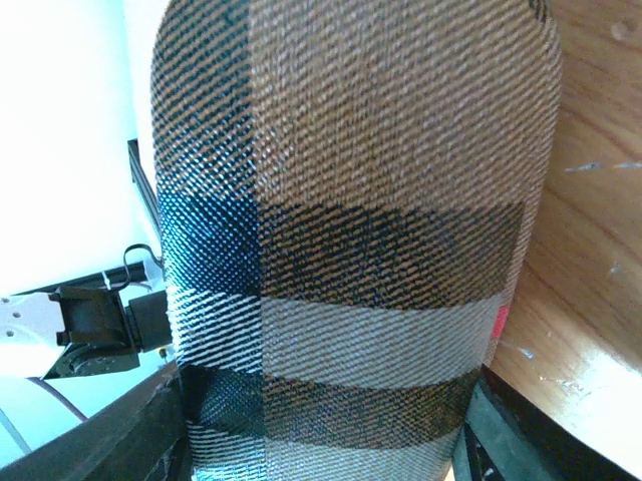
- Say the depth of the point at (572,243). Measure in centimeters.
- Somewhere near 9.0 centimeters.
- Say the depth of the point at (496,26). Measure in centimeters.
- Somewhere near 5.6 centimeters.
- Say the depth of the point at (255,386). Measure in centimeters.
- Somewhere near 7.3 centimeters.
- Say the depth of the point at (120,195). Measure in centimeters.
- Somewhere near 67.4 centimeters.
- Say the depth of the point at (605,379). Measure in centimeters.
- Somewhere near 9.1 centimeters.
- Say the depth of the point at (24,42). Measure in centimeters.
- Somewhere near 46.6 centimeters.
